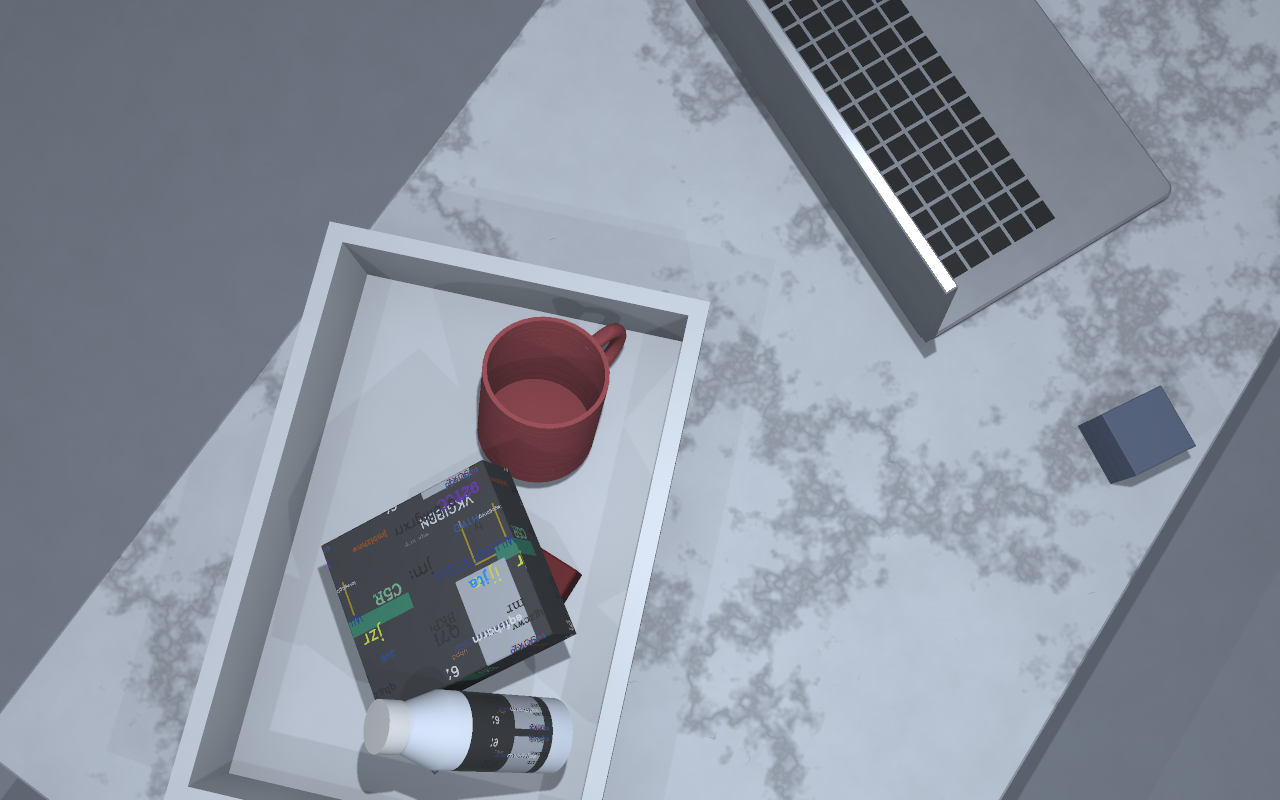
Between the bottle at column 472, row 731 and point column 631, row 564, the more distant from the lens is point column 631, row 564.
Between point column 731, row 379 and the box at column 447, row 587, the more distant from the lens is point column 731, row 379.
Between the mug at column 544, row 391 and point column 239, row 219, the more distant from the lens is point column 239, row 219.
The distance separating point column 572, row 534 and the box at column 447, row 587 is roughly 13.5 cm.
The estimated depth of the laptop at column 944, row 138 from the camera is 86.4 cm.
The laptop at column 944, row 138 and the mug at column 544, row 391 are 34.7 cm apart.
